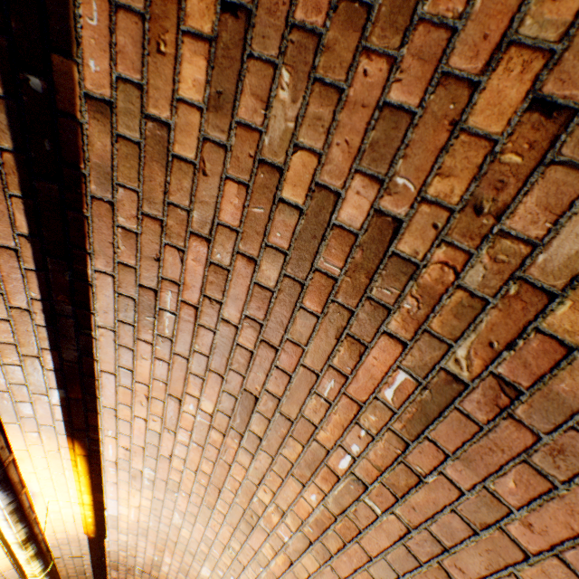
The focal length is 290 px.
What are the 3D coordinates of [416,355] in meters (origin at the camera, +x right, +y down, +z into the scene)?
(0.38, 0.20, 0.86)

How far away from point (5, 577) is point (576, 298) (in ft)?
15.5

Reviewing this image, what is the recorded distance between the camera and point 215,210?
0.97 meters

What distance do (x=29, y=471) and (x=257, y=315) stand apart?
230 cm

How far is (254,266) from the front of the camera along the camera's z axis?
1020 mm

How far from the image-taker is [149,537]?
2.61m

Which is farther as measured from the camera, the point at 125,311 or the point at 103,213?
the point at 125,311

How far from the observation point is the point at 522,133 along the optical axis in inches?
23.4

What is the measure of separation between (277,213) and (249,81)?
35 cm

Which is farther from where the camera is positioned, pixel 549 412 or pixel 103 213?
pixel 103 213

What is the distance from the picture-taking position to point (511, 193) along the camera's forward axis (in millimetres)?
633

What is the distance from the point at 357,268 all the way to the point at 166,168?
694 mm

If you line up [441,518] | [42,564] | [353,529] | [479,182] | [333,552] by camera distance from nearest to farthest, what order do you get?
1. [479,182]
2. [441,518]
3. [353,529]
4. [333,552]
5. [42,564]

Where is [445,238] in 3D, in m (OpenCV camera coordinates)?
(0.39, -0.13, 0.73)

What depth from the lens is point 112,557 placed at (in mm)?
3082

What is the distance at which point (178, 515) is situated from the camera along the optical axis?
220cm

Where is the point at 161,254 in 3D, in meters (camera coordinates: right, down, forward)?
(-0.49, -0.13, 1.11)

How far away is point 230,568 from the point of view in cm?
216

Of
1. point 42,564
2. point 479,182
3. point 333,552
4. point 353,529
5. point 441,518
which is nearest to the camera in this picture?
point 479,182

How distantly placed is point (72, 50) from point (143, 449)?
2.02 metres

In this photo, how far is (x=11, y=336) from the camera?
4.52ft

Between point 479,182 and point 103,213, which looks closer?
point 479,182

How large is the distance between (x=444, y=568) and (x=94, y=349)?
5.52 feet
